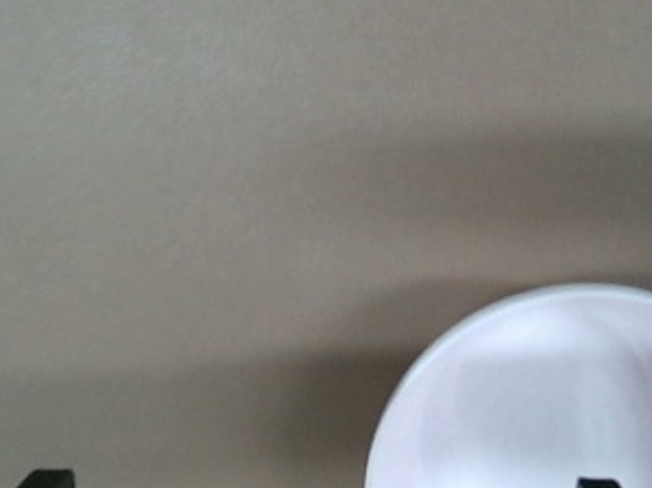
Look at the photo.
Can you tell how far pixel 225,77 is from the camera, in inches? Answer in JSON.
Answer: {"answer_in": 10.2}
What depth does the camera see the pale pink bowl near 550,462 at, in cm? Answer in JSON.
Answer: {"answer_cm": 27.0}
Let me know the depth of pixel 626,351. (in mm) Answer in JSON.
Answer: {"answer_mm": 261}
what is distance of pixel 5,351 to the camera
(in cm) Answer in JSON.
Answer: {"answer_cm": 27.6}
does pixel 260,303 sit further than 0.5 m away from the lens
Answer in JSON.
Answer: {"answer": false}
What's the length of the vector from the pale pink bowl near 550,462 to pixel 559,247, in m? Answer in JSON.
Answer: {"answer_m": 0.070}
